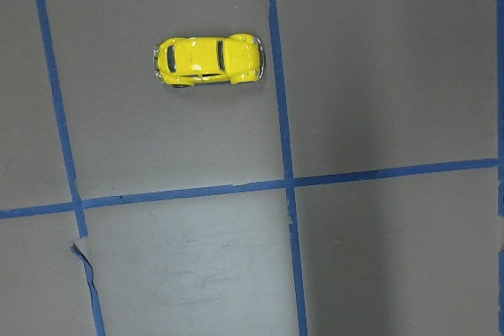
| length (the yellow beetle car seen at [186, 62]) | 12 cm. |
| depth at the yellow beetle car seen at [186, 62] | 41 cm. |
